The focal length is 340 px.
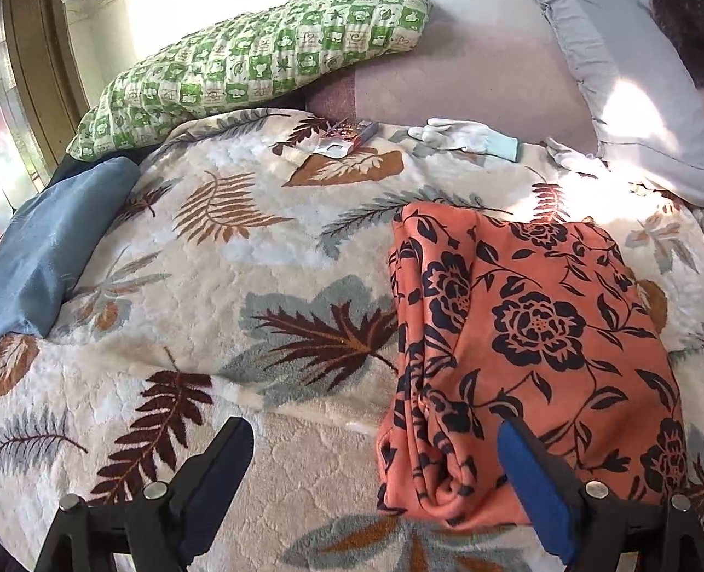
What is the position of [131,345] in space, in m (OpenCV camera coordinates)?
(-0.200, 0.046, 0.252)

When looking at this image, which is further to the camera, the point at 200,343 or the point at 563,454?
the point at 200,343

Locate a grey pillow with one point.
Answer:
(642, 101)

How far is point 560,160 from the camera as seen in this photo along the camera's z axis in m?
0.446

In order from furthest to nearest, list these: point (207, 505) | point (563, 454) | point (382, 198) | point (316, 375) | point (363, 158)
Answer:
point (363, 158)
point (382, 198)
point (316, 375)
point (563, 454)
point (207, 505)

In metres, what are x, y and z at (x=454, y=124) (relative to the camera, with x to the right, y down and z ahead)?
(0.161, -0.270, 0.487)

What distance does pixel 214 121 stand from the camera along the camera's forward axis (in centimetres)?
50.5

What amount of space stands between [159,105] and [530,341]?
0.633 metres

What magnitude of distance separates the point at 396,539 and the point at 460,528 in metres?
0.053

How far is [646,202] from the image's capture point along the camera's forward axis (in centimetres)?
40.1

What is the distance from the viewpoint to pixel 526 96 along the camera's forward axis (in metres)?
0.468

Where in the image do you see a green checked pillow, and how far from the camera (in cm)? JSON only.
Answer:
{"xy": [254, 63], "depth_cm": 43.5}

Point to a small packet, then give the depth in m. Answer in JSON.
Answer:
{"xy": [347, 137], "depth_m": 0.482}

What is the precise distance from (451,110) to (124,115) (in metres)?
0.568

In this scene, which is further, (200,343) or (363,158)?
(363,158)

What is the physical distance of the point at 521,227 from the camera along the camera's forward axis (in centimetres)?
29.3

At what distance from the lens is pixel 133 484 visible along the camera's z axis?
0.571 ft

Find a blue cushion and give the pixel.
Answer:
(40,260)

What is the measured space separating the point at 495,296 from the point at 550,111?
0.472 m

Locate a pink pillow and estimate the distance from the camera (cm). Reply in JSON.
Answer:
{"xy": [462, 79], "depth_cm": 48.4}

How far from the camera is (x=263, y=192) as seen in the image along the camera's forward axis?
41.2 centimetres

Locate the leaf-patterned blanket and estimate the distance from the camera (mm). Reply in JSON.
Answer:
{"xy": [221, 293], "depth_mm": 300}

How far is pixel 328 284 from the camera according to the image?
30.2 cm
